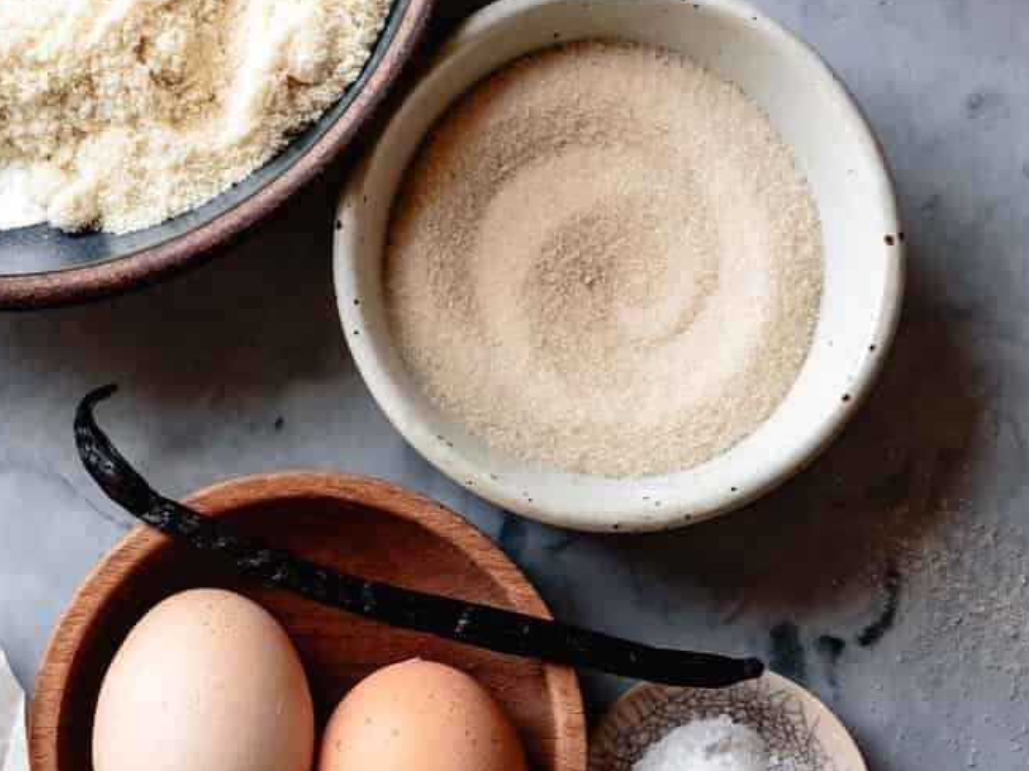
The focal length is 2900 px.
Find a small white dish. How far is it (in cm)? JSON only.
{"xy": [819, 162], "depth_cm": 59.4}
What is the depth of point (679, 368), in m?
0.597
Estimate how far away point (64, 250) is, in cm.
58.7
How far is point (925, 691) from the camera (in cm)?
62.2
